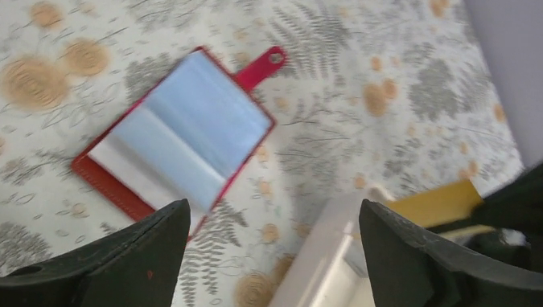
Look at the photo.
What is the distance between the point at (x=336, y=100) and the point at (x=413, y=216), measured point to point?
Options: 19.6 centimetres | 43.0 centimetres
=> 19.6 centimetres
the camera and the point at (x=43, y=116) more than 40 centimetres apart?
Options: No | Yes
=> No
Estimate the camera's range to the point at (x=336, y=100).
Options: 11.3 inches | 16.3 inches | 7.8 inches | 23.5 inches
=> 16.3 inches
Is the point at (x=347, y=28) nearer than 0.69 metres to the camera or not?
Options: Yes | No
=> Yes
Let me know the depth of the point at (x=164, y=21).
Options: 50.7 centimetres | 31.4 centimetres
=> 31.4 centimetres
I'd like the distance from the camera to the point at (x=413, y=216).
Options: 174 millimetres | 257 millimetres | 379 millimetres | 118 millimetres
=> 257 millimetres
